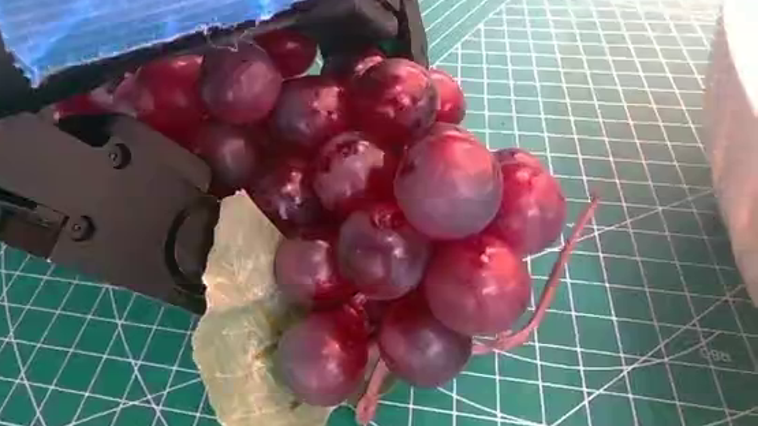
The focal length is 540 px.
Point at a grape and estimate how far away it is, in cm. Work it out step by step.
Pixel: (376, 236)
Edge pixels: (350, 283), (408, 225)
Span in the image = √((408 − 350)² + (283 − 225)²) = 82 px
Physical span ≈ 1.5 cm
Distance = focal length × physical span / span in the image = 540 × 1.5 / 82 = 9.9 cm
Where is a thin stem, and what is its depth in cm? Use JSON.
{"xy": [559, 269], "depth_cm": 14.5}
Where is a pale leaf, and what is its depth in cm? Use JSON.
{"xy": [242, 350], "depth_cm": 9.7}
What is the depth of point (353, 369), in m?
0.10
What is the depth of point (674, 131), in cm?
18.5
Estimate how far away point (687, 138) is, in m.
0.18
